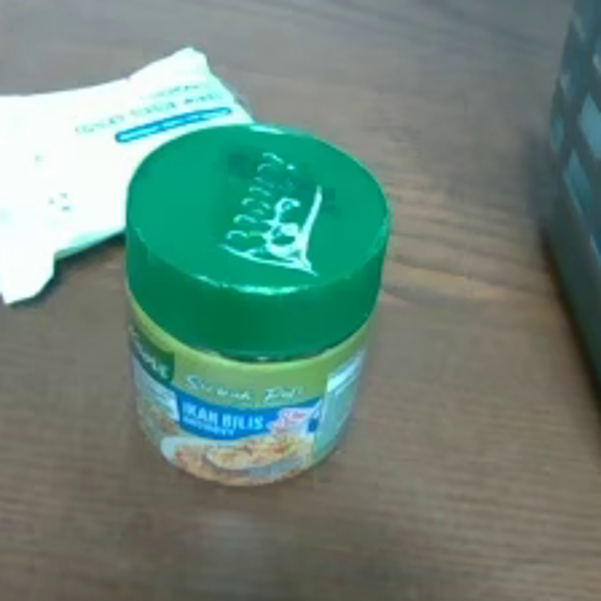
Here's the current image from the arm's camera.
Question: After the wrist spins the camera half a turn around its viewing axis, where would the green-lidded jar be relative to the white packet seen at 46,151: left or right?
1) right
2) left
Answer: 2)

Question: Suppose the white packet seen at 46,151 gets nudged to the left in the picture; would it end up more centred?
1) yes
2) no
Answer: 2)

